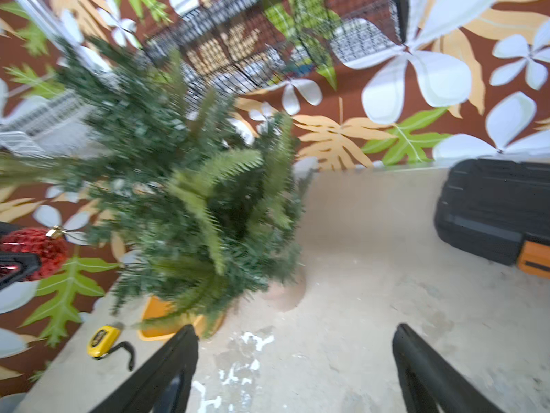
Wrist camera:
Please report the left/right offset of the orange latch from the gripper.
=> 11.6 inches to the right to line up with the orange latch.
